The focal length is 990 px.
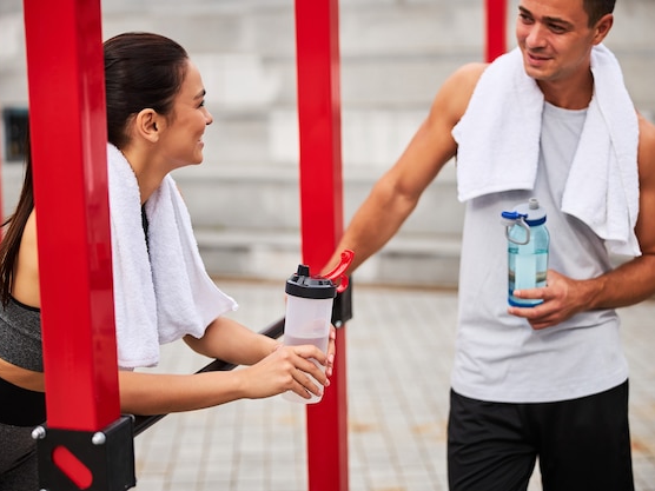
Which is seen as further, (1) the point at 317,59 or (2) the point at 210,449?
(2) the point at 210,449

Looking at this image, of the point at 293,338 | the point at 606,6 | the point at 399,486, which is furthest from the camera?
the point at 399,486

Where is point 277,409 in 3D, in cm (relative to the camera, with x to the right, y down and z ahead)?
(-23, 75, 451)

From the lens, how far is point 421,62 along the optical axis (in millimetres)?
7518

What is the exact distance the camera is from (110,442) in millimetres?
1391

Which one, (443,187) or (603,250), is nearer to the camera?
(603,250)

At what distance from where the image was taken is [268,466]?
3851 mm

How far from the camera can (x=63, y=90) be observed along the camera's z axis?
130 centimetres

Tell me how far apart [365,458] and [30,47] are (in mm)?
2903

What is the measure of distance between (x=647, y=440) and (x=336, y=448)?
2.10 m

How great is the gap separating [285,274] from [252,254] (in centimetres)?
28

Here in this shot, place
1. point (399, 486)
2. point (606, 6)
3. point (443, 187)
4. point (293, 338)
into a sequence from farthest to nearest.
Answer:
1. point (443, 187)
2. point (399, 486)
3. point (606, 6)
4. point (293, 338)

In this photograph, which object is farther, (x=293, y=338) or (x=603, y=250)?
(x=603, y=250)

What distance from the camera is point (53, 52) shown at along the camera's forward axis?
4.23ft

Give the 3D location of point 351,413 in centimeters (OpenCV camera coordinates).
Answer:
(11, 76, 445)

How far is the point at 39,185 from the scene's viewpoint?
52.2 inches

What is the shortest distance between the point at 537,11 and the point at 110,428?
1.24 metres

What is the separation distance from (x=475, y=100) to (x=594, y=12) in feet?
1.04

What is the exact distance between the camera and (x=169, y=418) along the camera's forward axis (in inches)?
175

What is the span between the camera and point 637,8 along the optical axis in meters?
7.18

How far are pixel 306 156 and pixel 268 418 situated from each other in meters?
2.27

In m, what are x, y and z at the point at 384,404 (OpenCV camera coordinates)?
(0.26, 0.73, 4.54)

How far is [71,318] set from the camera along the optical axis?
4.45ft
